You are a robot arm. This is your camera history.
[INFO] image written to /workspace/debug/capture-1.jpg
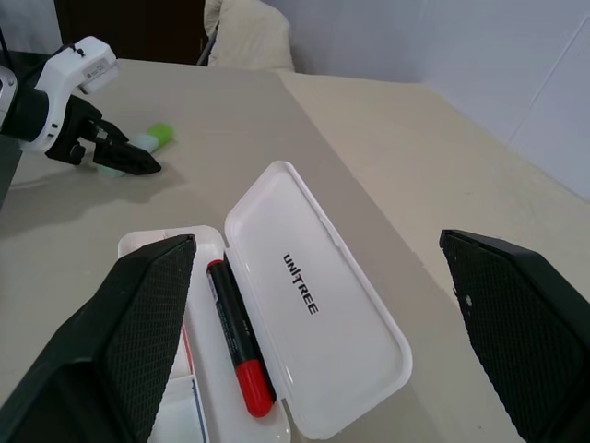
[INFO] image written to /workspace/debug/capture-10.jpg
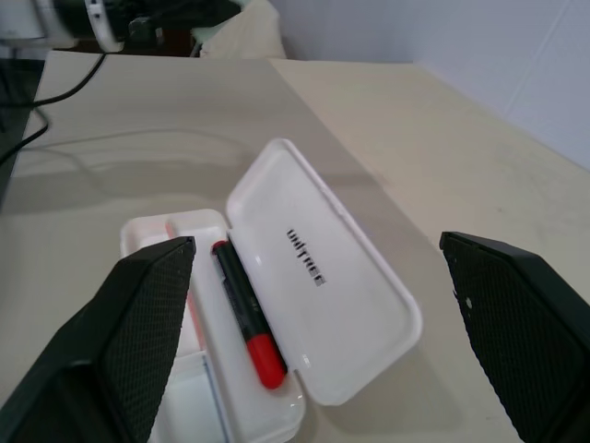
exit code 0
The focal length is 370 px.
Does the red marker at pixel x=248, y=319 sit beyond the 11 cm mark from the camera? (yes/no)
yes
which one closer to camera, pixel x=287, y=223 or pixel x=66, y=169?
pixel x=287, y=223
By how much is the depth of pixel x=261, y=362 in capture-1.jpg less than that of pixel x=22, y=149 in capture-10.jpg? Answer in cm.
14.2 cm
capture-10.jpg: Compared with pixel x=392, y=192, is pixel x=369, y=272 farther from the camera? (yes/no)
no
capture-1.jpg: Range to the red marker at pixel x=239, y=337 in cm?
25.6 cm
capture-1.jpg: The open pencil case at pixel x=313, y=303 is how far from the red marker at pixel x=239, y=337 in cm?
6.0 cm
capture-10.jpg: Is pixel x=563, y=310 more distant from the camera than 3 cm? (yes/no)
yes
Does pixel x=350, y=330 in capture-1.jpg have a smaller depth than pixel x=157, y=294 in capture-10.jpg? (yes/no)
no
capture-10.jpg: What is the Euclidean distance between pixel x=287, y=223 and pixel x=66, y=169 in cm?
25.2 cm
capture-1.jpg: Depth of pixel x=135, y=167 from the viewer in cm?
37.9 cm
